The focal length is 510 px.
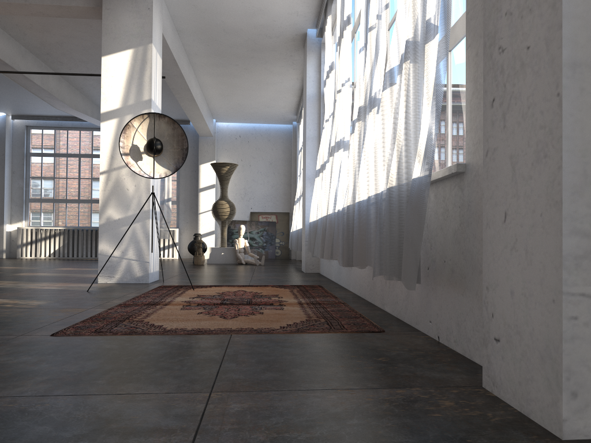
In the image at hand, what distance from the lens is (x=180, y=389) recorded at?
68.5 inches

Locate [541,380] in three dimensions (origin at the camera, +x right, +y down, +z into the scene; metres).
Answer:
(0.62, 0.41, 1.41)

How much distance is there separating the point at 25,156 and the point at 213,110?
18.6 feet

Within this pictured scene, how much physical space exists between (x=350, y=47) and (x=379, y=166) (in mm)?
2740

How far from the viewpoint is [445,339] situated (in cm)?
252

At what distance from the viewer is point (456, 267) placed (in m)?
2.38

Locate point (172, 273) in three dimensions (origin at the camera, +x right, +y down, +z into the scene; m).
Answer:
(-2.24, 0.63, 7.90)

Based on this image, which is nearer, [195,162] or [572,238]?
[572,238]

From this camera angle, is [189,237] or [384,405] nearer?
[384,405]

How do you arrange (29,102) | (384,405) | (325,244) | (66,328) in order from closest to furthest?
(384,405)
(66,328)
(325,244)
(29,102)

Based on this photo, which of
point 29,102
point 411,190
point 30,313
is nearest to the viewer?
point 411,190

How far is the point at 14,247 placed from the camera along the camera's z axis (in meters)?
14.4

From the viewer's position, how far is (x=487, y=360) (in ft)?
5.75

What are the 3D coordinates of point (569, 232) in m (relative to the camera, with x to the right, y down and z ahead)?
(0.65, 0.00, 1.32)

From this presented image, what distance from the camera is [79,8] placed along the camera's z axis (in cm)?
629

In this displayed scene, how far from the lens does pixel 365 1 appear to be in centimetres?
455

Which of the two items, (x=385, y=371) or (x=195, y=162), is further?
(x=195, y=162)

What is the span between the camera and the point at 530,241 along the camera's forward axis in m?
1.48

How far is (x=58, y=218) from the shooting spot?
1449 cm

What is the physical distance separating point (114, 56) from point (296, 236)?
226 inches

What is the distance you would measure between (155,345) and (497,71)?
6.25ft

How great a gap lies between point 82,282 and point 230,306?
10.1 feet

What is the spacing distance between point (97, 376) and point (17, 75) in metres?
9.32
